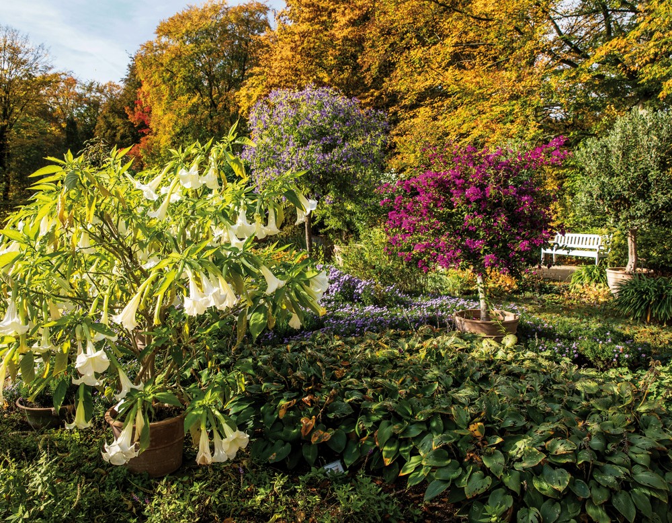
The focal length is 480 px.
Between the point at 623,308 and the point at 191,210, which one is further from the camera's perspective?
the point at 623,308

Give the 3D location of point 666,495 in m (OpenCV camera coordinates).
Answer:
(1.51, 1.07, 2.17)

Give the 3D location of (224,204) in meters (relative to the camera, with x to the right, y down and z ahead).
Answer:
(-0.51, -0.27, 2.20)

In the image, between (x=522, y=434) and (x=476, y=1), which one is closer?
(x=522, y=434)

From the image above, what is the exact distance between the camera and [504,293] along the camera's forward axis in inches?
323

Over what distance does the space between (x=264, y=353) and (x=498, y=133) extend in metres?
9.59

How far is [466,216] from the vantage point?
5.12 metres

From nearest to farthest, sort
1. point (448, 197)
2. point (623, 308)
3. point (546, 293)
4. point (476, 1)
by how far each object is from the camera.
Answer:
point (448, 197) < point (623, 308) < point (546, 293) < point (476, 1)

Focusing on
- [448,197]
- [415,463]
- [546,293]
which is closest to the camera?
[415,463]

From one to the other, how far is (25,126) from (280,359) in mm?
17713

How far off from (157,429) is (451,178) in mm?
3857

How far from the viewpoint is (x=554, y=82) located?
1073cm

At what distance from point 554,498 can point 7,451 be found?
3.10 meters

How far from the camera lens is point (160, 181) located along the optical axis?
2.43 metres

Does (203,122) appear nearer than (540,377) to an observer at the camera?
No

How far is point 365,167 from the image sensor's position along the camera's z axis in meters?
9.46

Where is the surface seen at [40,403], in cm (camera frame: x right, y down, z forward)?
(-230, 111, 371)

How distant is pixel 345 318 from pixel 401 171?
30.4 ft

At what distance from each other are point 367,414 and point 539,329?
11.8ft

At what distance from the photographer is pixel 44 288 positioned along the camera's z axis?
7.89 ft

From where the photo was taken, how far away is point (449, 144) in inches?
241

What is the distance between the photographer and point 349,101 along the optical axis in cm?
1034

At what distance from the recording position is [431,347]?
12.0 feet
